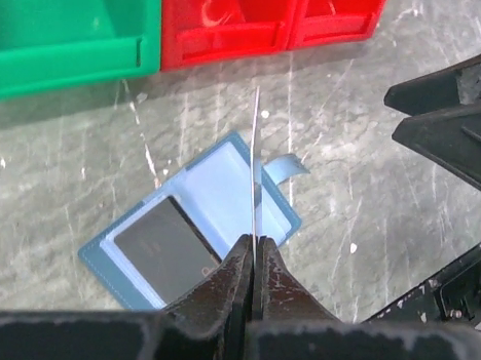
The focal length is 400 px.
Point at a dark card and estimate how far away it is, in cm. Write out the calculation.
Location: (163, 244)
Opposite edges: (140, 273), (196, 228)
Apparent size = √((196 − 140)² + (273 − 228)²) = 72 px
Real size ≈ 5.2 cm
Distance from the camera = focal length × real size ÷ apparent size = 400 × 5.2 ÷ 72 = 28.9 cm
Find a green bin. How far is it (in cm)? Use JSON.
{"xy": [44, 18], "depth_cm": 27.9}
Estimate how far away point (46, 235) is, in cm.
26.3
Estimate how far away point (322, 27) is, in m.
0.37
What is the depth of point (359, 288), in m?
0.41
